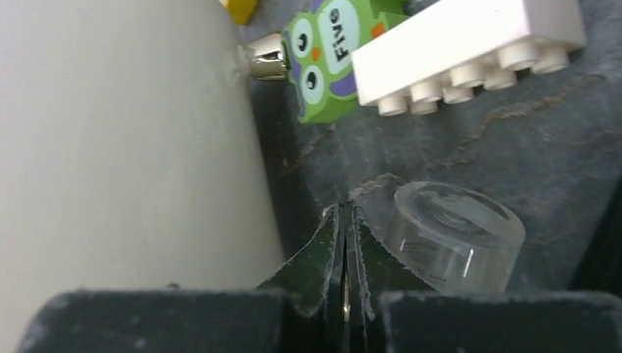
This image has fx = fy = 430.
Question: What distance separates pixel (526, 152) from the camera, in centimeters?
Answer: About 12.8 cm from the camera.

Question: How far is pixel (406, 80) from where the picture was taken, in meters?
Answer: Roughly 0.126 m.

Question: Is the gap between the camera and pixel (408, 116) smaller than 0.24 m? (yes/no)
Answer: yes

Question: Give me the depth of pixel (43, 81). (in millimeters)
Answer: Around 132 mm.

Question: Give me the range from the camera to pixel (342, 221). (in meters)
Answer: Depth: 0.125 m.

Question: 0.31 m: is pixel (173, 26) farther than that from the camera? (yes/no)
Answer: no

